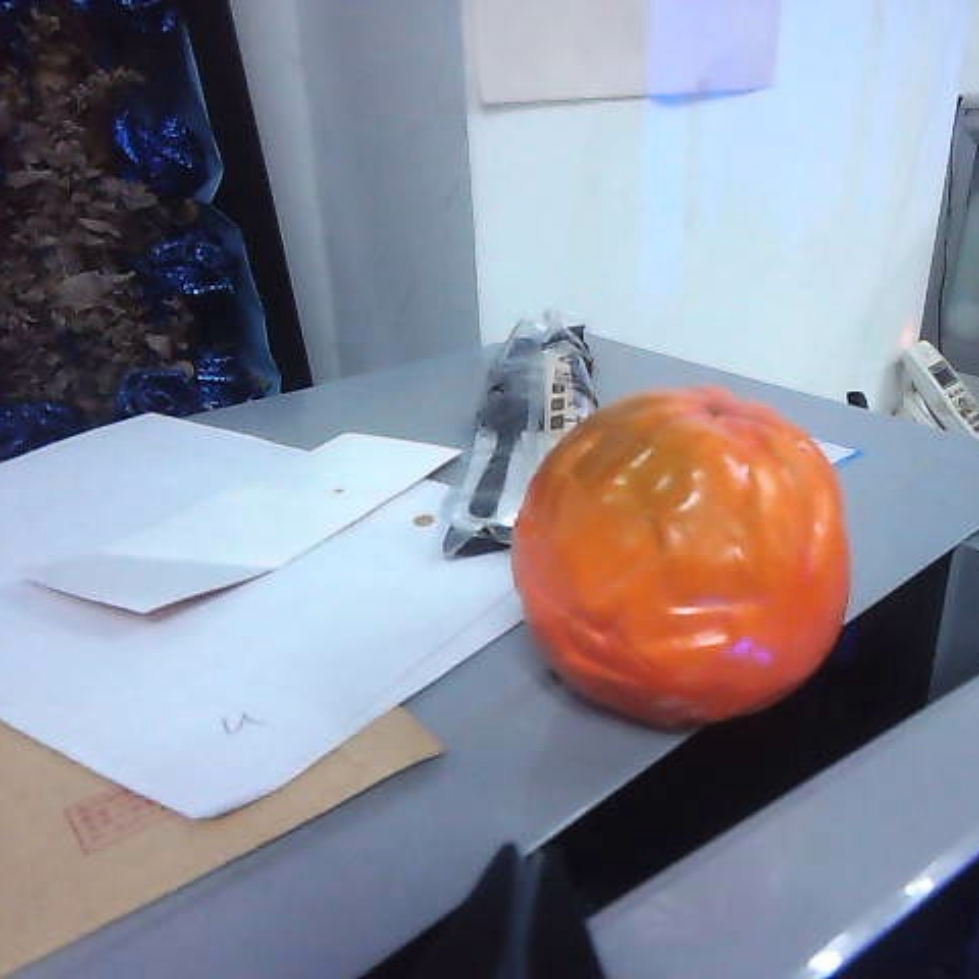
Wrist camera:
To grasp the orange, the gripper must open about 2.9 in.
